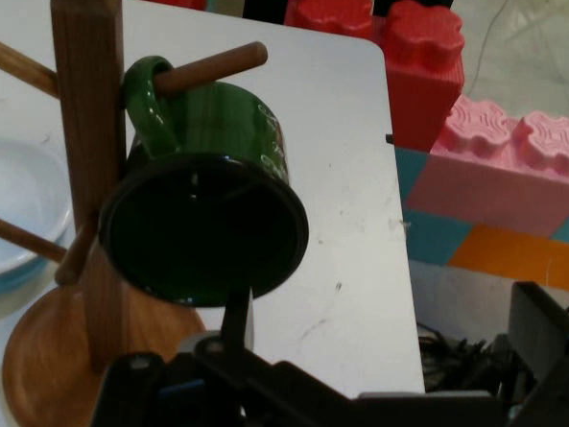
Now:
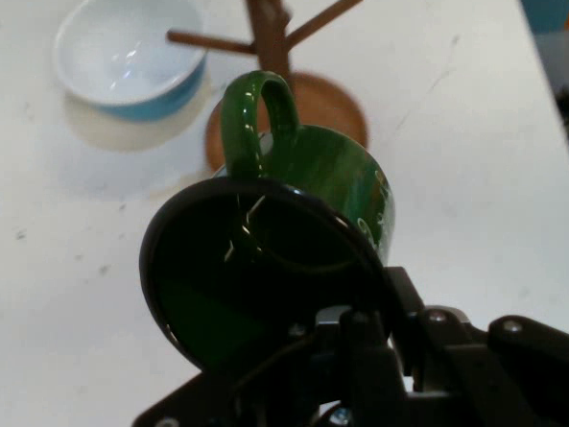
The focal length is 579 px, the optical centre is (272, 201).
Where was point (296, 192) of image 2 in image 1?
moved
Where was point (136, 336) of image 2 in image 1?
out of view
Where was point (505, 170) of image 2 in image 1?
out of view
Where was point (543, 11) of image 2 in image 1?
[430, 244]
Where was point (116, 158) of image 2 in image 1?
out of view
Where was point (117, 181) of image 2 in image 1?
out of view
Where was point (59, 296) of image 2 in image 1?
out of view
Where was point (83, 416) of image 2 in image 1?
out of view
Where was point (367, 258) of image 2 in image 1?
moved
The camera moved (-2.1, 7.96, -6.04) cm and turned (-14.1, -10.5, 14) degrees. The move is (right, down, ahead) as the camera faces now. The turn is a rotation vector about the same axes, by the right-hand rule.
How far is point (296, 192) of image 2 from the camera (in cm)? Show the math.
In image 1: it moved, so can't triangulate
Depth ≈ 15.7 cm
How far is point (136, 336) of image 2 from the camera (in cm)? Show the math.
In image 1: out of view, so can't triangulate
Depth ≈ 46.9 cm
